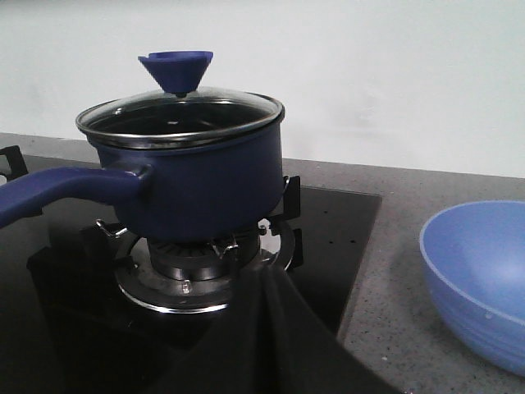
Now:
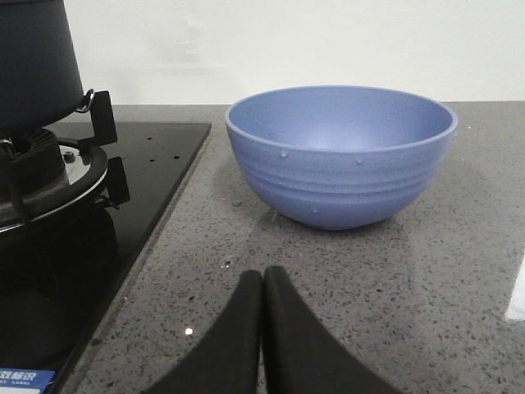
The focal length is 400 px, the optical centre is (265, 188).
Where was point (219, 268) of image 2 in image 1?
[403, 392]
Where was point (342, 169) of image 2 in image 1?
out of view
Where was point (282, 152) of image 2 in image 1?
[487, 314]
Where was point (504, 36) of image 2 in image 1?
out of view
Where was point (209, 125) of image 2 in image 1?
[380, 198]
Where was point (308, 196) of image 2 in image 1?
[508, 356]
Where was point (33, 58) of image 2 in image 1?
[259, 175]
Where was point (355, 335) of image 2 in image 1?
out of view
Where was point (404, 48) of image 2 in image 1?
out of view
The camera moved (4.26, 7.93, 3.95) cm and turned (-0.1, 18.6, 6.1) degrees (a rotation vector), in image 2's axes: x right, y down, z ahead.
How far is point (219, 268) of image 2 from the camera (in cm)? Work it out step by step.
In image 1: (403, 392)
Lens distortion: small
Without the rotation = (403, 392) rotated by (0.1, -18.6, -6.1) degrees = (287, 370)
Parallax in y = 370 - 268 = 102 px
Pixels from centre = 370 - 188 = 182 px
Depth = (focal length * move down - pixels from centre * move ahead) / parallax = (400 * 7.93 - 182 * 3.95) / 102 = (3172 - 718.9) / 102 = 2453.1 / 102 = 24.1 cm
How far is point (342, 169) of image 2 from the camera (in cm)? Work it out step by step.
In image 1: out of view, so can't triangulate
Estimated depth: about 20.2 cm
